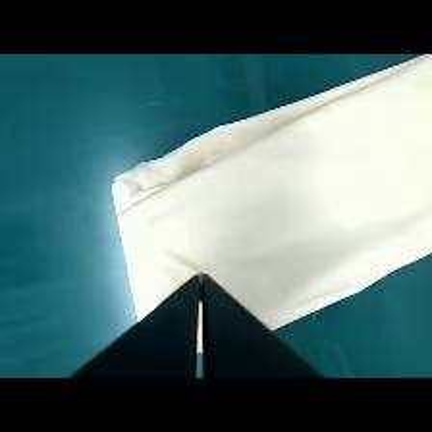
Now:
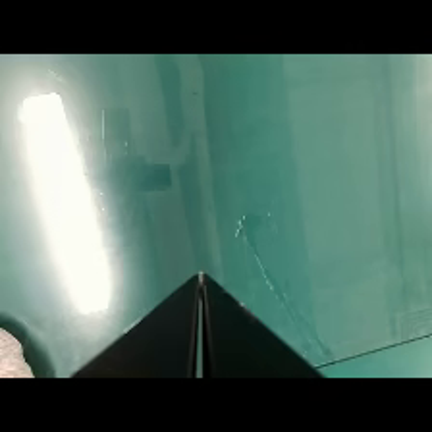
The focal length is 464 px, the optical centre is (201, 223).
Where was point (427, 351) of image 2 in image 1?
out of view
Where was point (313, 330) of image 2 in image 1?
out of view
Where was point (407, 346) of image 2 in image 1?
out of view
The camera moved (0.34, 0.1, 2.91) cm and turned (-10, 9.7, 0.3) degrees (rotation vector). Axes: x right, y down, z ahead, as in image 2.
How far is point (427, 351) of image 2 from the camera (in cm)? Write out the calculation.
Same point in image 1: out of view, so can't triangulate
Depth by eye ≈ 45.3 cm
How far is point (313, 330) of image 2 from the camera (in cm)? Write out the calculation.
Same point in image 1: out of view, so can't triangulate
Depth by eye ≈ 42.4 cm
